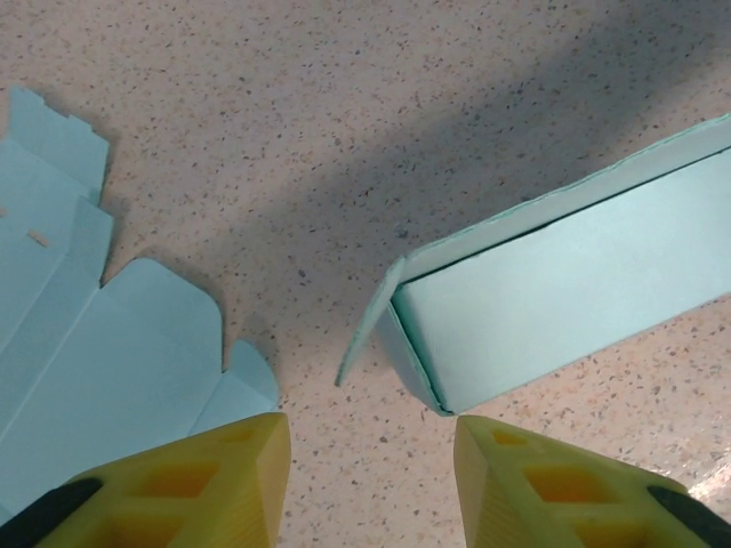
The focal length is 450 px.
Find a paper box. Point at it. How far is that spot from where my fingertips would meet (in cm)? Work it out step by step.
Where the fingertips would meet: pixel (371, 436), depth ≈ 9.3 cm
Paper box: pixel (539, 285), depth ≈ 12.5 cm
Forward = object depth - fingertip depth = 12.5 - 9.3 = 3.2 cm
Right of the fingertips ≈ 4.8 cm
Down from the fingertips ≈ -3.1 cm
Total distance = √(forward² + right² + down²) = √(3.2² + 4.8² + (-3.1)²) = 6.5 cm
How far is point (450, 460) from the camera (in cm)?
23.4
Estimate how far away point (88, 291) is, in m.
0.28
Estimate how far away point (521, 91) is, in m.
0.26
